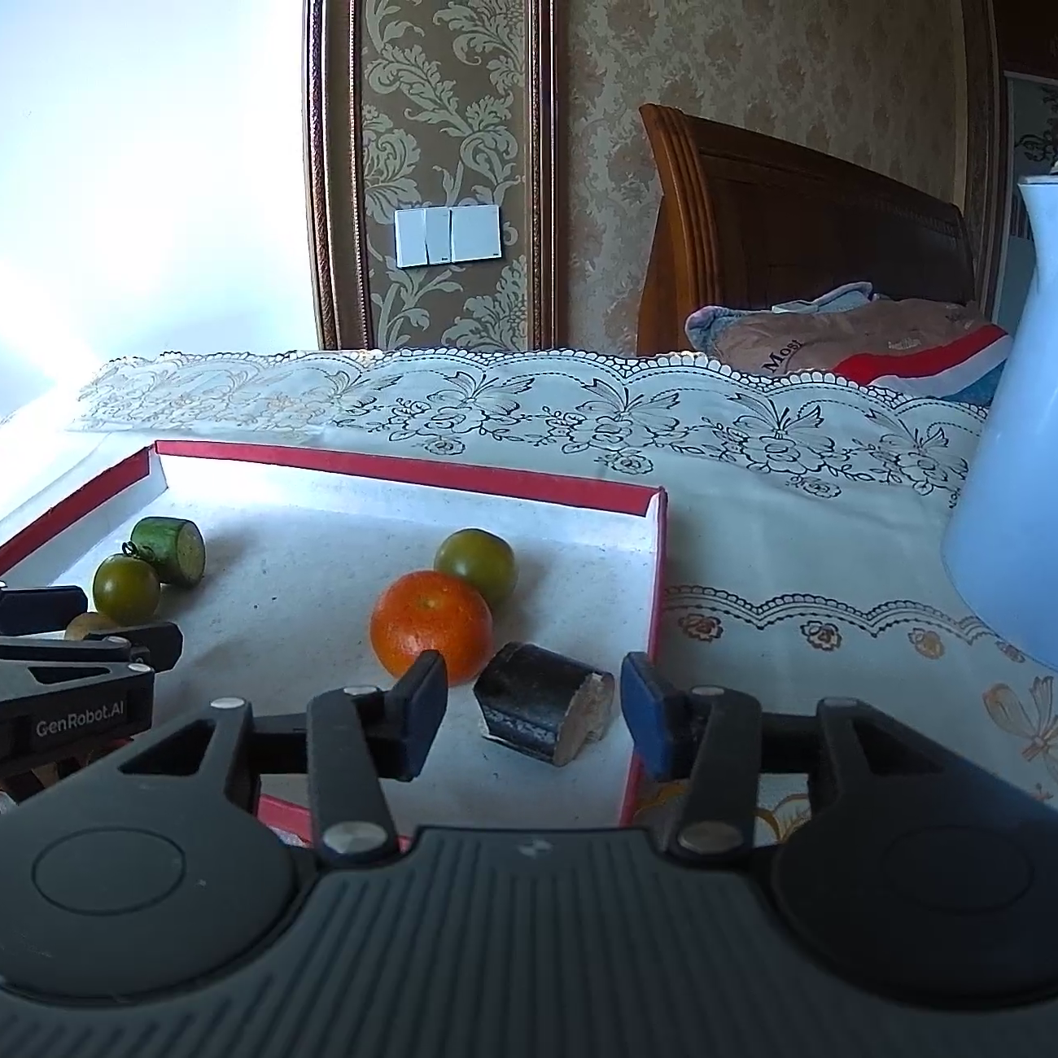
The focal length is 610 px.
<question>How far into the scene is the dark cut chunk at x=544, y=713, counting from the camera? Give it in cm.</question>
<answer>16.9 cm.</answer>
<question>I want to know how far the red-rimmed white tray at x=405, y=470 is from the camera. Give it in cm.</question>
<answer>30.0 cm.</answer>
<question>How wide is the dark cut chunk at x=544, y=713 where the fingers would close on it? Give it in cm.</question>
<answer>3.2 cm.</answer>
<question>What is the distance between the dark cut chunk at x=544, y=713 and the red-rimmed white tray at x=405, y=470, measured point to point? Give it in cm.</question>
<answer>16.7 cm.</answer>
